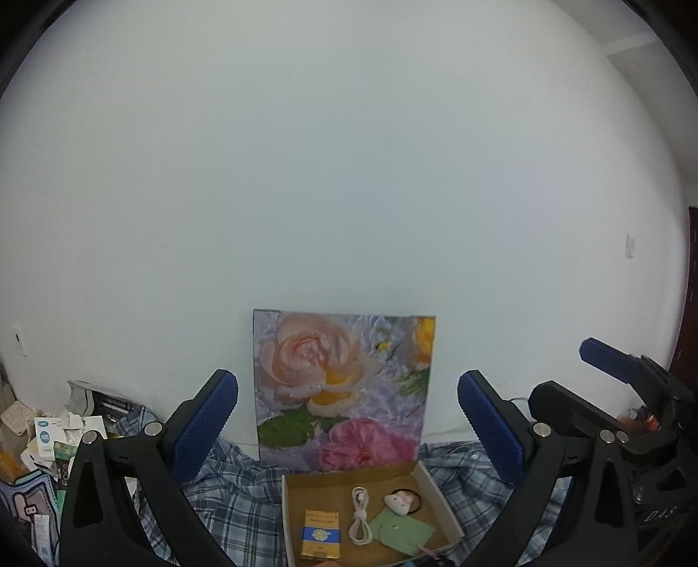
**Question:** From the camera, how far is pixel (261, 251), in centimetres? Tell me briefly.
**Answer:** Pixel (261, 251) lies at roughly 40.3cm from the camera.

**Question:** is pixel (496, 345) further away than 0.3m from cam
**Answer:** yep

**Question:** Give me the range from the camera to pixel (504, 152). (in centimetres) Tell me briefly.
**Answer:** The camera is separated from pixel (504, 152) by 43.9cm.

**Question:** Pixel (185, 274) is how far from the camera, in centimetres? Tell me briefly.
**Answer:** In camera coordinates, pixel (185, 274) has a depth of 38.7cm.

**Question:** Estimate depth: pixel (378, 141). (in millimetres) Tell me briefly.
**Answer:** Relative to the camera, pixel (378, 141) sits at a depth of 399mm.

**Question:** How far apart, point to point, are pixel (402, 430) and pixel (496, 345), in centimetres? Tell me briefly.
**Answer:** Measured in 3D, the distance from pixel (402, 430) to pixel (496, 345) is 27.4cm.

